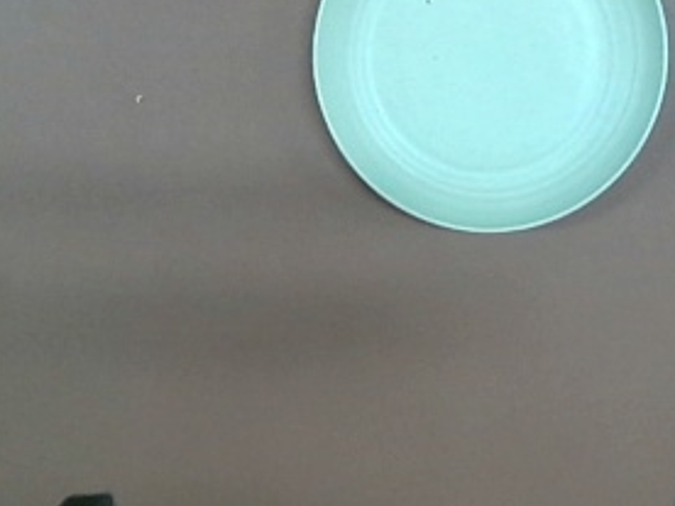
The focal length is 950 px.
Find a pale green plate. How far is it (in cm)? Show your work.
Pixel: (490, 33)
Edges: (314, 53), (666, 53)
Size in pixels = 666 − 314 = 352 px
Physical size ≈ 22.6 cm
Depth = focal length × physical size ÷ size in pixels = 950 × 22.6 ÷ 352 = 61.0 cm
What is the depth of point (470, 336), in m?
0.647
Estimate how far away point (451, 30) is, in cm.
62.0
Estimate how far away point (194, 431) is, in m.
0.662
